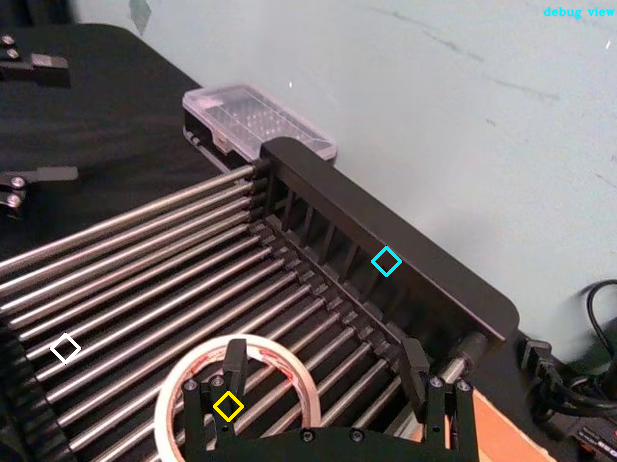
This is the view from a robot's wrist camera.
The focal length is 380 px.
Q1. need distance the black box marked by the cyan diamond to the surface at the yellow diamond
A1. Approximately 14 centimetres

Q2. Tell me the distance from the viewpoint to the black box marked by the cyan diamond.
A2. Approximately 25 centimetres

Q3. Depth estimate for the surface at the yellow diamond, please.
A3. Approximately 15 centimetres

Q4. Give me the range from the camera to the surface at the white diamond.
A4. Approximately 24 centimetres

